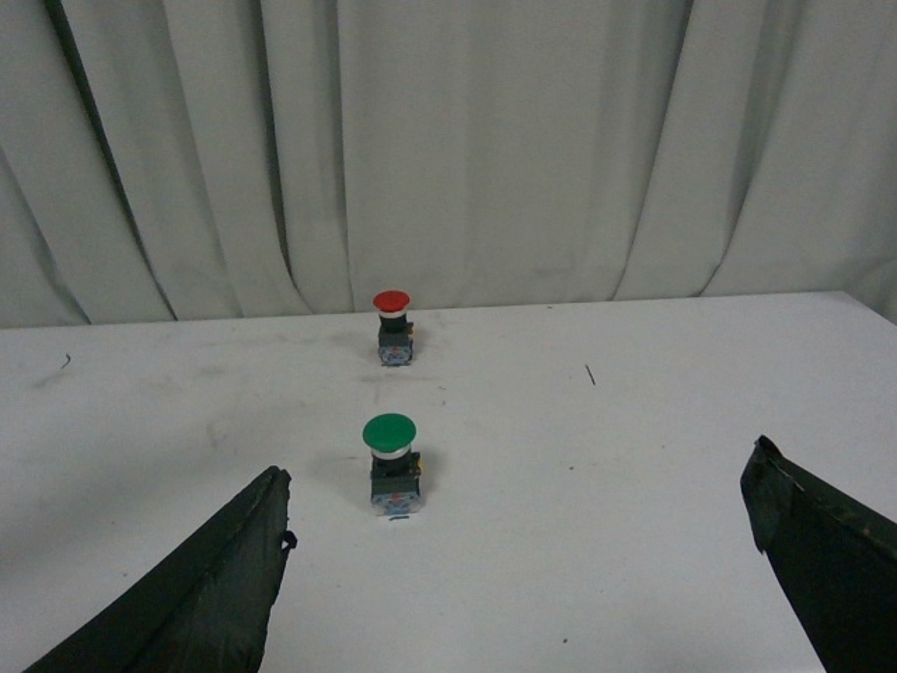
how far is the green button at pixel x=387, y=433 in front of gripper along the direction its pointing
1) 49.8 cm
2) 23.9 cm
2

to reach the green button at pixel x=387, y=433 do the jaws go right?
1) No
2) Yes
1

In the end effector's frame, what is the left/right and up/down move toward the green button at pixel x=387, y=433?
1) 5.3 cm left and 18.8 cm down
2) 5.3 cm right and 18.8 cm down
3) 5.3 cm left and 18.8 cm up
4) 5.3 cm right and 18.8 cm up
1

